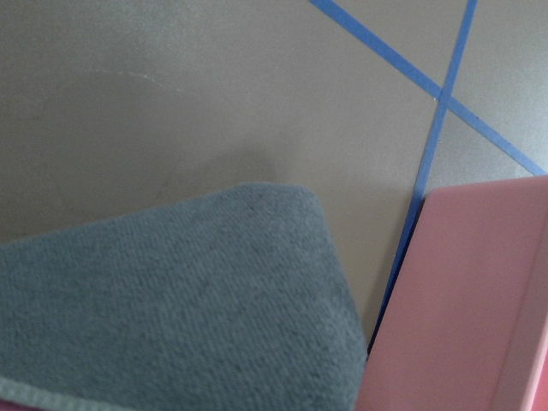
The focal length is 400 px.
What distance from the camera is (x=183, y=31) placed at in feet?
0.647

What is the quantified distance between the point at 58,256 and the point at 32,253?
1.0 centimetres

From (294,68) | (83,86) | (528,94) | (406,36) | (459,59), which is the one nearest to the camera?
(83,86)

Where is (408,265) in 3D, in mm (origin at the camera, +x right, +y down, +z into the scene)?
(91, 42, 271)

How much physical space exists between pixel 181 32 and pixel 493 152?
0.265m

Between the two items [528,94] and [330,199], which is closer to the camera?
[330,199]

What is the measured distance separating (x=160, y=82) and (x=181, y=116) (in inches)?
0.72

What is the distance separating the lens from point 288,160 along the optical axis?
0.752ft

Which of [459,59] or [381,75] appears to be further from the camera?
[459,59]

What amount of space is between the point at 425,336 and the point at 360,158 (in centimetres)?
11.5

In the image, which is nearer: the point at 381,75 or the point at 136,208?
the point at 136,208

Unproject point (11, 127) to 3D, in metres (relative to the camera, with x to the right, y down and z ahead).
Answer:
(-0.109, -0.032, 0.163)

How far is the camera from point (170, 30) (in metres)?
0.194

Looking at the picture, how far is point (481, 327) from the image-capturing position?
0.209 meters

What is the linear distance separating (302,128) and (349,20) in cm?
7.8

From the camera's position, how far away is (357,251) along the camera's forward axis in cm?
25.6

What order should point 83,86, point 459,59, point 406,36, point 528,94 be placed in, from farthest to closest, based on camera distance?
point 528,94, point 459,59, point 406,36, point 83,86

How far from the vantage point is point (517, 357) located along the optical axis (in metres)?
0.186

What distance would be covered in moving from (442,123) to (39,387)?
11.28 inches

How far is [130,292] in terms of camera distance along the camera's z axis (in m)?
0.156

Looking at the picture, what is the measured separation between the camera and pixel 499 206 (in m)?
0.233

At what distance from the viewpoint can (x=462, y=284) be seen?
230mm

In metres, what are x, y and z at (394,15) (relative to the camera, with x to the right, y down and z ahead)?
(0.080, -0.127, 0.267)
